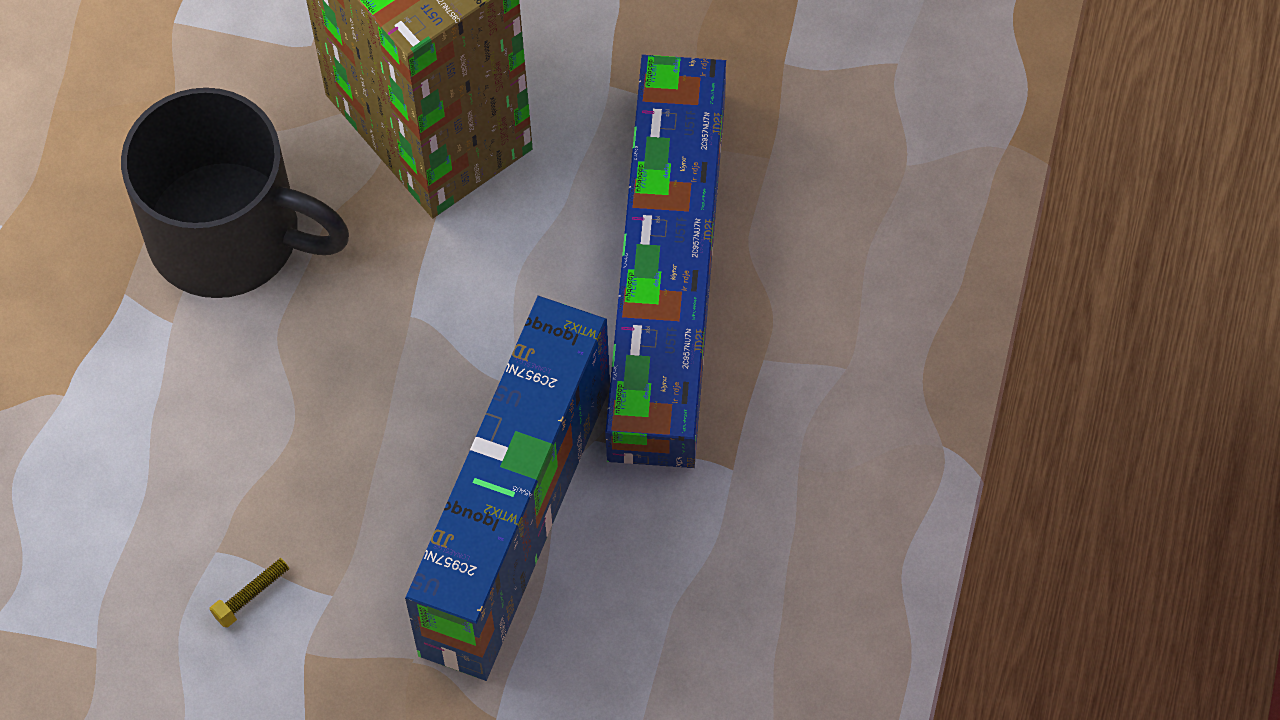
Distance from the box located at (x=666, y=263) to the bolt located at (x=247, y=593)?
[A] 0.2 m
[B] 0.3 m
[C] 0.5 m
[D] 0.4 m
B

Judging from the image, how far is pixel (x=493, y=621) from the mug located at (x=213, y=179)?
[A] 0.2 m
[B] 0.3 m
B

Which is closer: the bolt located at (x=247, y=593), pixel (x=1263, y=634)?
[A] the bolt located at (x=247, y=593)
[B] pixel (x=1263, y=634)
A

